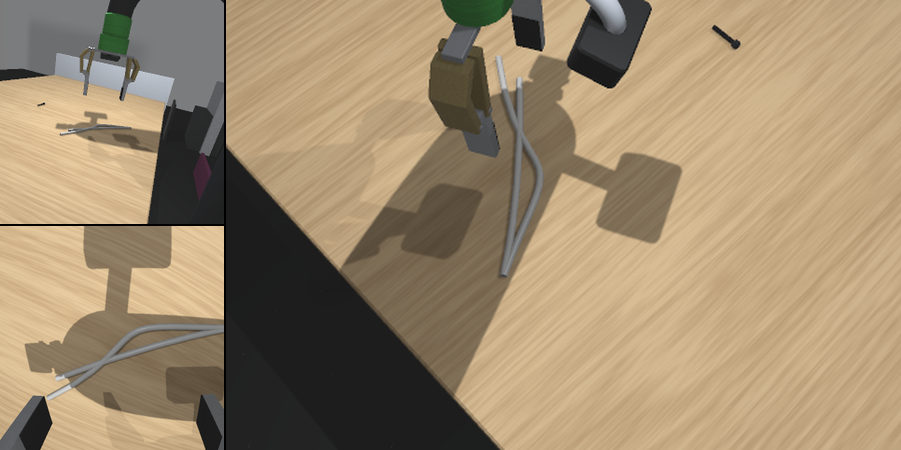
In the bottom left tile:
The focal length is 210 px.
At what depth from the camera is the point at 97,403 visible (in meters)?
0.234

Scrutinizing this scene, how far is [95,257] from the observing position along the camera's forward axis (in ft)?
0.600

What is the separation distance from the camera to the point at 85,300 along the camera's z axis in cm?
19.7

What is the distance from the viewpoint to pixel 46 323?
210 mm

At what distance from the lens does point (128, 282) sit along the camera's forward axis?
187 mm

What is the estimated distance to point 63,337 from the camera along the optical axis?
0.212m

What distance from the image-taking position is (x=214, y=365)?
0.201m

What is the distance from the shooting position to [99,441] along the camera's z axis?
0.255 metres

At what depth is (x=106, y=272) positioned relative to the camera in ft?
0.610
